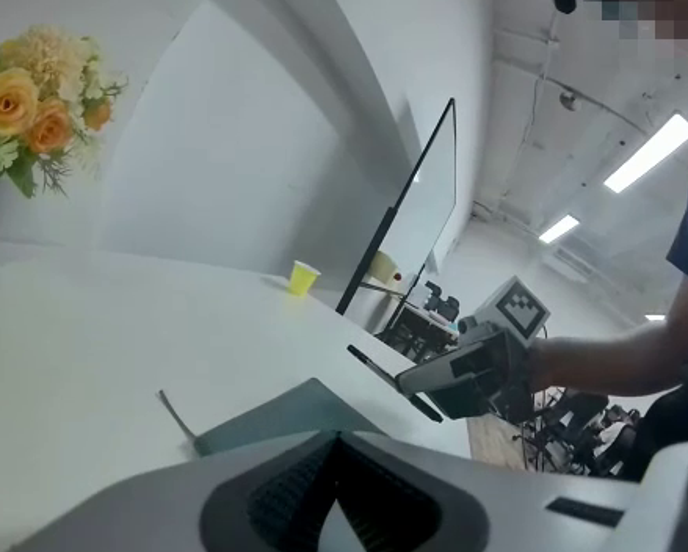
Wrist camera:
Please estimate how far the point at <525, 160> lies from the point at <372, 406>. (in feet) No need to be exact.
Answer:
That's roughly 13 feet.
depth from camera for the point at <372, 406>
(in feet) No need to be exact.
Answer:
That's 1 foot.
If you measured straight from the point at <380, 325> to the notebook at <260, 414> with a ruler, what would you get, in feet? No need to be exact.
Answer:
Straight line: 10 feet.
camera to the point at <525, 160> distance pls
(in feet) No need to be exact.
Answer:
The depth is 9 feet.
closest to cam between the notebook at <260, 414> and the point at <461, 254>?
Answer:
The closer one is the notebook at <260, 414>.
